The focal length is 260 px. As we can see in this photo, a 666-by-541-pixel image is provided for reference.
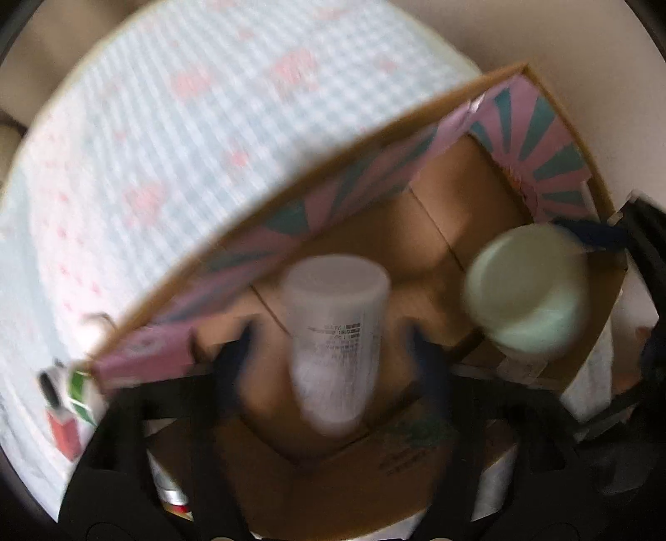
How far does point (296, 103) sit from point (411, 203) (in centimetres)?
12.0

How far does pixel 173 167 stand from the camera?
6.76 inches

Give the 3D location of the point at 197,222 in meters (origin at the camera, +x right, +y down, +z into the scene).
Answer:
(-0.103, -0.025, 0.172)

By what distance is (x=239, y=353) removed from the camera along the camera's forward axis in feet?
0.32

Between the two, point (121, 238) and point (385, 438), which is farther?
point (121, 238)

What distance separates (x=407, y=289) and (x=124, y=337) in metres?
0.17

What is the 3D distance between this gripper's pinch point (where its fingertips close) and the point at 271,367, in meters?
0.07

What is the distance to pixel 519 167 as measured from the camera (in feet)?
0.49

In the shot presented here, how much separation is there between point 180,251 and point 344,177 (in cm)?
14.6

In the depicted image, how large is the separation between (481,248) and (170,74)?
339 mm

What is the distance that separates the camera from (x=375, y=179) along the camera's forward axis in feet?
0.39

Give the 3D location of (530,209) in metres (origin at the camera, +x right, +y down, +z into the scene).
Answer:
(0.163, -0.038, 0.164)

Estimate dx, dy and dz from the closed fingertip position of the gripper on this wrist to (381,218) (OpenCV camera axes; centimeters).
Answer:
(3.4, -6.1, 4.4)

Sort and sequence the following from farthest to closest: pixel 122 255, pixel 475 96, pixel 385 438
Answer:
1. pixel 122 255
2. pixel 385 438
3. pixel 475 96

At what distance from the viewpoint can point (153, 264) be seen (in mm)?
170

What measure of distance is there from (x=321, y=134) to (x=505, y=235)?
146 mm

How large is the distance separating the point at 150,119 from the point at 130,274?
14.7cm

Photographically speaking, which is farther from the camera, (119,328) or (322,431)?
(322,431)

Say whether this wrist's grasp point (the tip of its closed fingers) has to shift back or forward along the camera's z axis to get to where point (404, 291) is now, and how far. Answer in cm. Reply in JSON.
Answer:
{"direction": "forward", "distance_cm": 4.4}

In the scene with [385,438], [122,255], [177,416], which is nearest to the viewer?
[177,416]

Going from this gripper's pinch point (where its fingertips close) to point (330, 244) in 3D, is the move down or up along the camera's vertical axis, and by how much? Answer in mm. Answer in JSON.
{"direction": "up", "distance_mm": 42}

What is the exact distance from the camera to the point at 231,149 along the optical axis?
0.570ft

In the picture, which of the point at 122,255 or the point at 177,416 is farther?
the point at 122,255

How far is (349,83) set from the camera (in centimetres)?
18.0

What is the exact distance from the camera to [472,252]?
177mm

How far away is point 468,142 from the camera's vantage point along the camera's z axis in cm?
17.8

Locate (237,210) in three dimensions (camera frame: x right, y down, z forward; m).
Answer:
(-0.070, -0.032, 0.174)
